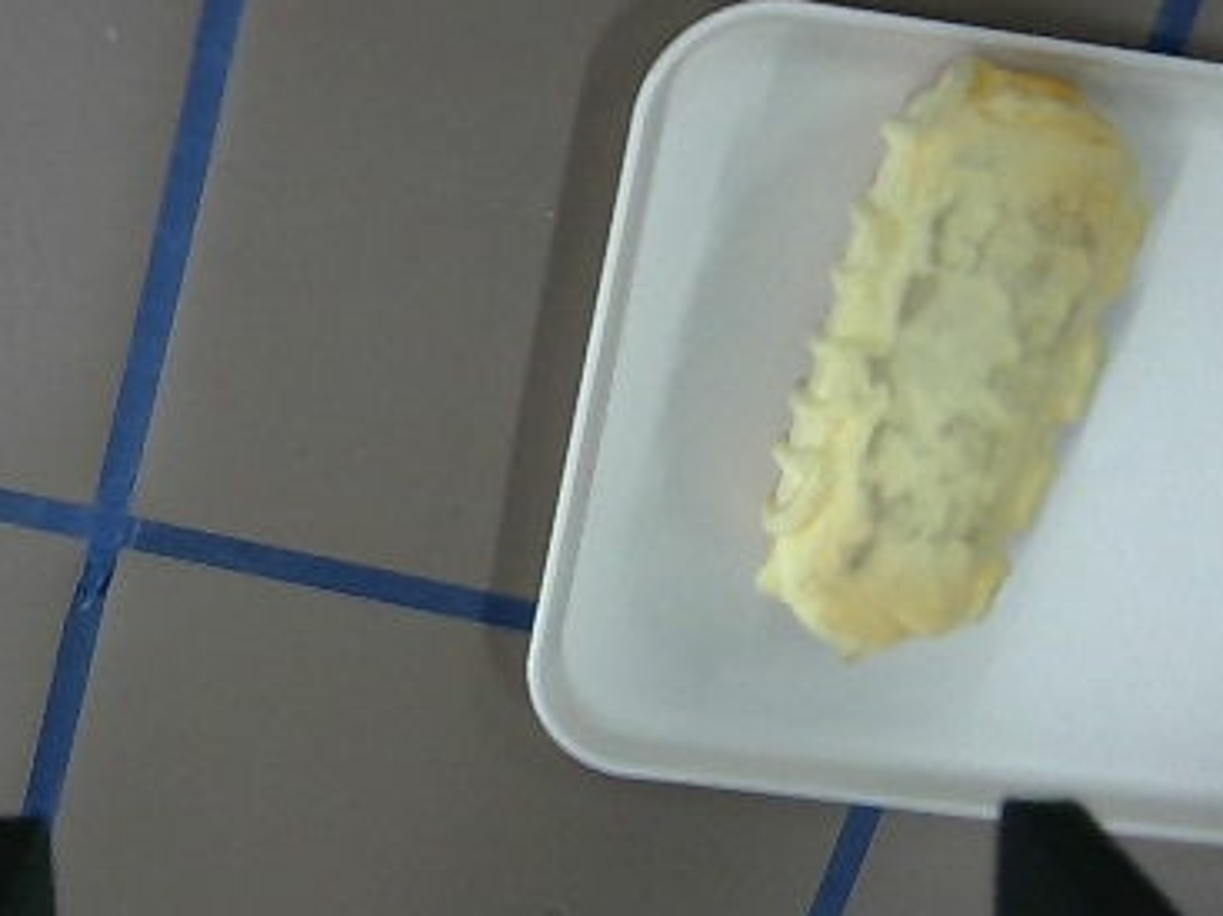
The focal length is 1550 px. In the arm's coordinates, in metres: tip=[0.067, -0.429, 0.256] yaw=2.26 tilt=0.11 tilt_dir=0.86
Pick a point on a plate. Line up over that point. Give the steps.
Plate: at (1211, 657)
Spot straight below the gripper: (425, 286)
Error right in the image ≈ 0.224 m
Error up in the image ≈ -0.118 m
Image right, in the arm's axes = (cos(yaw), sin(yaw)) = (cos(2.26), sin(2.26)) = (-0.636, 0.772)
Image up, in the arm's axes = (-sin(yaw), cos(yaw)) = (-0.772, -0.636)
Move = error right × image right + error up × image up = 0.224 × (-0.636, 0.772) + (-0.118) × (-0.772, -0.636) = (-0.051, 0.248) m
New position = tip + move = (0.067, -0.429) + (-0.051, 0.248) = (0.016, -0.181) m
Distance to move = √((-0.051)² + 0.248²) = 0.253 m
Already lined up (within 0.02 m)? 0.253 ≥ 0.02, so no
